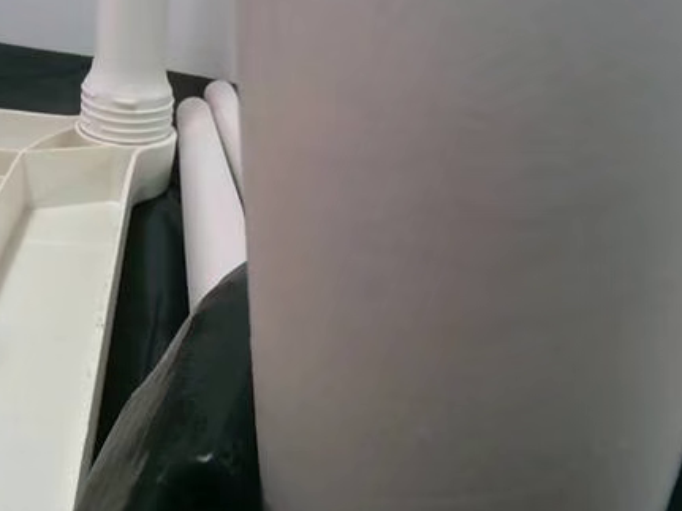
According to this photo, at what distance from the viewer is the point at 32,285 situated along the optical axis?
0.934ft

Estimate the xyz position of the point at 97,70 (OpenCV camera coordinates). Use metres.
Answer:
(-0.132, -0.101, 0.342)

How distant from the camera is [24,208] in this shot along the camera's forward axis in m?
0.33

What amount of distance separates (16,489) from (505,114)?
0.654ft

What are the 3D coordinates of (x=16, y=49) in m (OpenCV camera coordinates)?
(-0.255, -0.162, 0.493)

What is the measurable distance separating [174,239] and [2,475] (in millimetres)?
174

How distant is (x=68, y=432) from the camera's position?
21.3 centimetres

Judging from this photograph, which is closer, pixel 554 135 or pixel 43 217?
pixel 554 135

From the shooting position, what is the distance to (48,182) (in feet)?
1.10

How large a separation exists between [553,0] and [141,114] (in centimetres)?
33.3

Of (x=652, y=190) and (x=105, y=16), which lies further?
(x=105, y=16)

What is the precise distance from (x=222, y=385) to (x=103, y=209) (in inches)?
12.03

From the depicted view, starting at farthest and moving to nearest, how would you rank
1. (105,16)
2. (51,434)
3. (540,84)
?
(105,16) → (51,434) → (540,84)

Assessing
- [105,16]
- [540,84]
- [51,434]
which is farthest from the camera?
[105,16]

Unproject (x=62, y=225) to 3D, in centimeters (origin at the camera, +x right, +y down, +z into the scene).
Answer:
(-14.1, -1.6, 32.6)

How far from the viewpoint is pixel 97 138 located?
0.35m

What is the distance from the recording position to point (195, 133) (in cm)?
41.6

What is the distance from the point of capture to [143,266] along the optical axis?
0.33 m

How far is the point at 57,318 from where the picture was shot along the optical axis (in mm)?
265

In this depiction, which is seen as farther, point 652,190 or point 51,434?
point 51,434

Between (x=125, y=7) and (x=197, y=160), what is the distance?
3.86 inches

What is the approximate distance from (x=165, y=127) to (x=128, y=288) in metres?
0.10

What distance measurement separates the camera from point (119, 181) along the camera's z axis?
13.77 inches
